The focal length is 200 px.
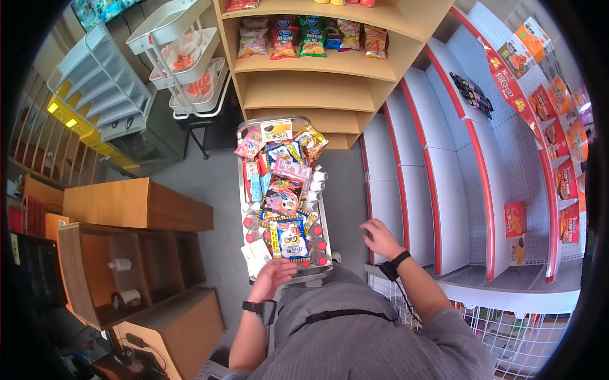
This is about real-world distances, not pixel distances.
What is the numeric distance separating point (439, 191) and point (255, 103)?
1159 millimetres

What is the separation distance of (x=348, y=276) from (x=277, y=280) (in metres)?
0.401

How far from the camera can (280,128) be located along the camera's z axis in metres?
0.878

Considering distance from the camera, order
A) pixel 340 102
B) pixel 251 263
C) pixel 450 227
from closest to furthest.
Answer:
pixel 251 263 < pixel 450 227 < pixel 340 102

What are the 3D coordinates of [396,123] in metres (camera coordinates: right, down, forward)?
(0.665, -0.453, 1.232)

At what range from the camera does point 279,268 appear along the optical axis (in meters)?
0.530

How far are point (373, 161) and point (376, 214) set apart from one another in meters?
0.416

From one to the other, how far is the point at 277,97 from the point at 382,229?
1004 millimetres

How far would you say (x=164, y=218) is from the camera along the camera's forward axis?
0.828 m

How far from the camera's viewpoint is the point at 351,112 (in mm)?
1401

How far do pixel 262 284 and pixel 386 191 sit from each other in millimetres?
1116

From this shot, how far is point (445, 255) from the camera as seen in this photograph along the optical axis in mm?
749

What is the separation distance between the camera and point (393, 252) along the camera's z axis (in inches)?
20.22

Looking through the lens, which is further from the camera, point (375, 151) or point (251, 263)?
point (375, 151)

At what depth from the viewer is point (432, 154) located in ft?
2.896

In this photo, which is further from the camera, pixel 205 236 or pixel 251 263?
pixel 205 236

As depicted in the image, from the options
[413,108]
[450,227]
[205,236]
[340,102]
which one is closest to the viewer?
[450,227]

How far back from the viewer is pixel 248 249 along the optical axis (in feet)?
2.177

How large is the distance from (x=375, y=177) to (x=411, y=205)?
0.428m

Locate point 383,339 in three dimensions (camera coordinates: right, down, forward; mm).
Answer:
(135, 257, 233)

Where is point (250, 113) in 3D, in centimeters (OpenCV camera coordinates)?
(-39.7, -54.7, 134.6)

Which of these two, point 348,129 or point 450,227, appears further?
point 348,129

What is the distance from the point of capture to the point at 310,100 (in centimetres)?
120.8
